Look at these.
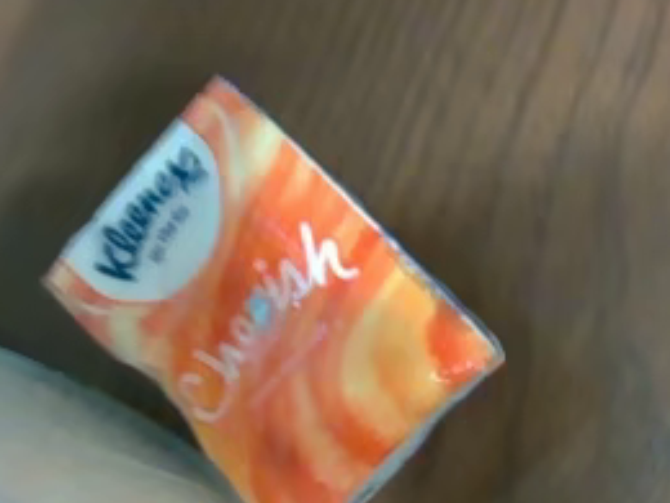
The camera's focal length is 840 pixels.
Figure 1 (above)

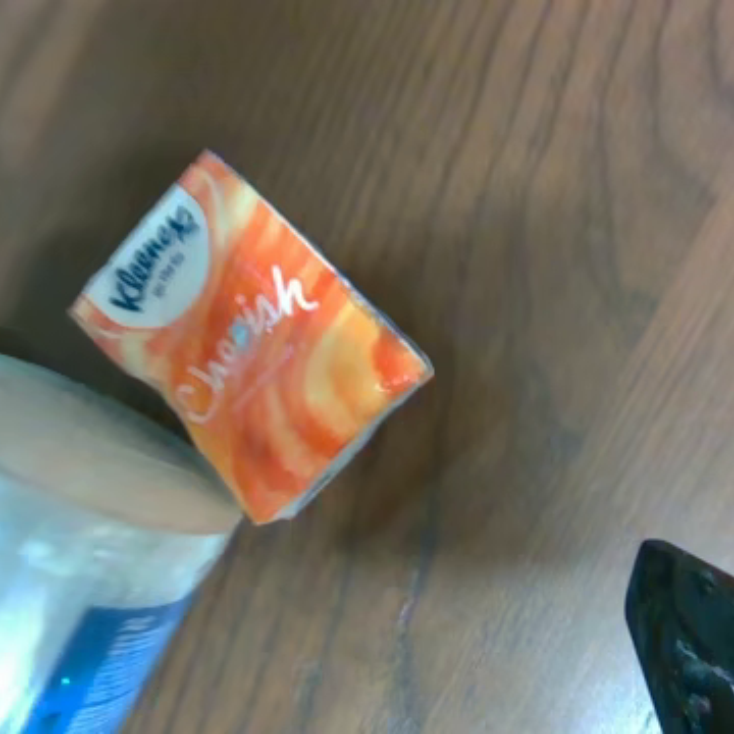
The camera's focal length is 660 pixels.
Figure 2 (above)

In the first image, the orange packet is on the left.
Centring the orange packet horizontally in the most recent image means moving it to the right.
